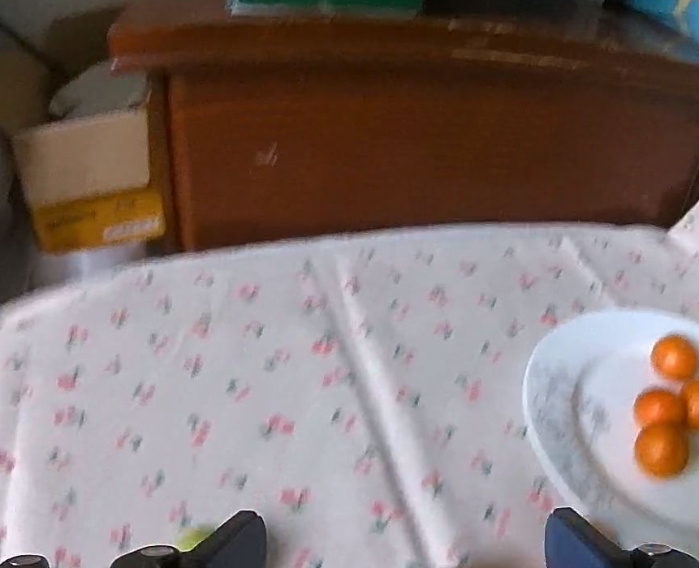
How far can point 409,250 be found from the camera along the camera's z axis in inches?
16.96

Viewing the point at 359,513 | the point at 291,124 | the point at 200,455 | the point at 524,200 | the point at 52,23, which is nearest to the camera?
the point at 359,513

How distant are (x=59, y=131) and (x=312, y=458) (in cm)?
36.3

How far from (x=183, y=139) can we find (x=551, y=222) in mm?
292

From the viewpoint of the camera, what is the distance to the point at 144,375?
1.079 ft

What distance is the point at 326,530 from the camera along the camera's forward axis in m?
0.259

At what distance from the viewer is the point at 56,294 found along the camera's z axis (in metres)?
0.376

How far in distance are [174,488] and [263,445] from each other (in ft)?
0.168

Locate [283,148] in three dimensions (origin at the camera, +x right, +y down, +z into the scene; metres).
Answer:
(-0.044, -0.090, 0.393)

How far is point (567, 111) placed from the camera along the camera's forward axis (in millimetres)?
409

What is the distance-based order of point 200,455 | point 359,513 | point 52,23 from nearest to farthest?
point 359,513 < point 200,455 < point 52,23

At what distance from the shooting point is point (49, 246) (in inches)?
20.93

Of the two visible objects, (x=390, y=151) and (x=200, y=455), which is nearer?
(x=200, y=455)

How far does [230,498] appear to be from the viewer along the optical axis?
27.0 centimetres

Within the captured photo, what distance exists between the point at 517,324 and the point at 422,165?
0.427 ft

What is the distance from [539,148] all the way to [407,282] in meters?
0.145

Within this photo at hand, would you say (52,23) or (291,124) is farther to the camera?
(52,23)

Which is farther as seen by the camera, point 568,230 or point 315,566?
point 568,230

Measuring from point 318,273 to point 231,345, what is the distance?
0.275ft

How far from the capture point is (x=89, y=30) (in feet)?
2.192

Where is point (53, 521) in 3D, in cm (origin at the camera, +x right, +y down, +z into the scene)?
(-14.4, 10.7, 24.9)

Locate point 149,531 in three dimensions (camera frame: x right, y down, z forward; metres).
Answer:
(-0.094, 0.110, 0.252)

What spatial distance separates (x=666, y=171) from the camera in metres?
0.463
